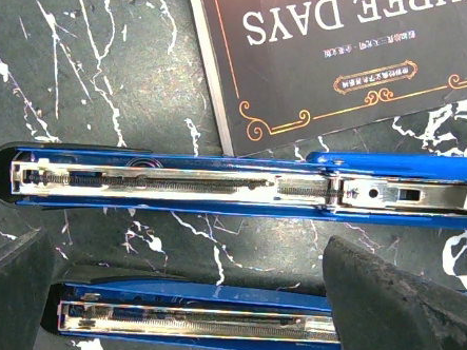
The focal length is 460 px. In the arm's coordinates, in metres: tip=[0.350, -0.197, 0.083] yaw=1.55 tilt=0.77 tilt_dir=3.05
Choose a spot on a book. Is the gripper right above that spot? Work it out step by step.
Book: at (356, 22)
Going straight down, the gripper lands at: (178, 216)
Offset right in the image ≈ 0.077 m
Offset up in the image ≈ 0.084 m
Image right, in the arm's axes = (cos(yaw), sin(yaw)) = (cos(1.55), sin(1.55)) = (0.021, 1.000)
Image up, in the arm's axes = (-sin(yaw), cos(yaw)) = (-1.000, 0.021)
Move = offset right × image right + offset up × image up = 0.077 × (0.021, 1.000) + 0.084 × (-1.000, 0.021) = (-0.082, 0.079) m
Target = tip + move = (0.350, -0.197) + (-0.082, 0.079) = (0.268, -0.118) m
Distance to move = √((-0.082)² + 0.079²) = 0.114 m
Lined up (within 0.02 m)? 0.114 ≥ 0.02, so no
